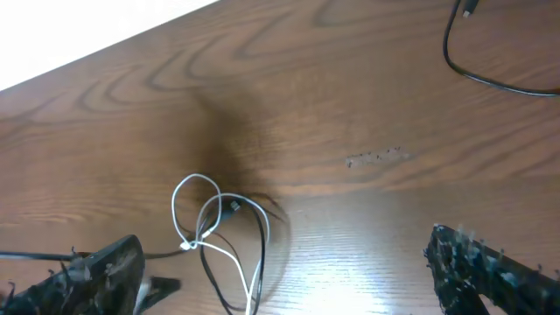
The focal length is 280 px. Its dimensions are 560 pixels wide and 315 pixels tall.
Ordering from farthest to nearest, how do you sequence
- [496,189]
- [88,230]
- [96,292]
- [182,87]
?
[88,230] > [182,87] > [496,189] > [96,292]

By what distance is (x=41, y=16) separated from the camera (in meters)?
0.47

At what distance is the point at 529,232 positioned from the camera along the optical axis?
32.0 centimetres

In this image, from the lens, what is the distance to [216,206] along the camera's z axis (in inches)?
18.72

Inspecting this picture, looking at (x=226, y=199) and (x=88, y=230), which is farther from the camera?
(x=88, y=230)

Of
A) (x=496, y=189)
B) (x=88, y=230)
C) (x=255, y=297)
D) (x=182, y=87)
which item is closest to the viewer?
(x=496, y=189)

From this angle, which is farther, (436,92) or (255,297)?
(255,297)

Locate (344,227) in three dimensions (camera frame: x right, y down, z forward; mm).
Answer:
(94, 101, 397)

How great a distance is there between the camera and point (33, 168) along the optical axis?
66.9 cm

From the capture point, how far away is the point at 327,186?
40.7 cm

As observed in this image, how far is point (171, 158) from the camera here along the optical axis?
0.51 metres

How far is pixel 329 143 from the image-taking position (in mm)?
408

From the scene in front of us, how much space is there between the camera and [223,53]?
479 millimetres

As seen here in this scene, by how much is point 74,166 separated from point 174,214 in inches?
11.44

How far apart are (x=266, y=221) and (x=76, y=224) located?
45.0cm

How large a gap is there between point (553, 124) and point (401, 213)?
0.19 metres

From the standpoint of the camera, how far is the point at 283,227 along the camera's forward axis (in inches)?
16.97

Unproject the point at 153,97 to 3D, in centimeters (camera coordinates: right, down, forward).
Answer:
(-23.4, -11.0, 53.4)

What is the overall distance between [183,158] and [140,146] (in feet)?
0.35

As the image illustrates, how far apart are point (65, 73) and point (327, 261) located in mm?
683

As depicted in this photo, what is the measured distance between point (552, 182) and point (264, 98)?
0.37m

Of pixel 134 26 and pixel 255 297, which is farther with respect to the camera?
pixel 134 26

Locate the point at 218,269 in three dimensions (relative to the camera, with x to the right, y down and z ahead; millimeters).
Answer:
(-98, 188, 472)
